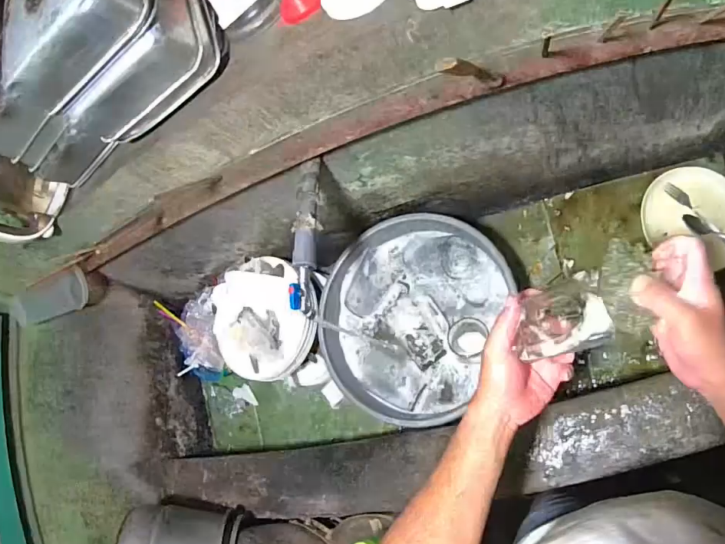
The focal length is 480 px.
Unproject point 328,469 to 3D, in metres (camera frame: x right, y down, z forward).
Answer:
(-0.078, 0.339, 0.785)

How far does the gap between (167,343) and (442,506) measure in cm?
89.9

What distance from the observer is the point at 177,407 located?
1073mm

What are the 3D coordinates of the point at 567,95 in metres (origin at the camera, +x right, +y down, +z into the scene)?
(0.267, -0.244, 0.570)

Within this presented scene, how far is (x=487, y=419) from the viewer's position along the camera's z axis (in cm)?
44.8

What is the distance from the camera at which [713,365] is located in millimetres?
297

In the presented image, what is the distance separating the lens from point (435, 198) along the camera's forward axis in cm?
83.7

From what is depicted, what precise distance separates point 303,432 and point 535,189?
72.8cm

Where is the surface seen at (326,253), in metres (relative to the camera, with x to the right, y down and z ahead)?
(-0.069, -0.035, 0.916)

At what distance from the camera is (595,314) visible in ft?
1.190

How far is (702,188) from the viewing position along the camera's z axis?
28.32 inches

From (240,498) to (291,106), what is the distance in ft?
2.391

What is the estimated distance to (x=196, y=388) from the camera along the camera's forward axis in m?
1.157

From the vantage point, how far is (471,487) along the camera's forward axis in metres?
0.418

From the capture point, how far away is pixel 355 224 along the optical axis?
0.885 meters

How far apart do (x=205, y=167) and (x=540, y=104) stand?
1.589 ft

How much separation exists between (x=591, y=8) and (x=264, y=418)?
1061 mm
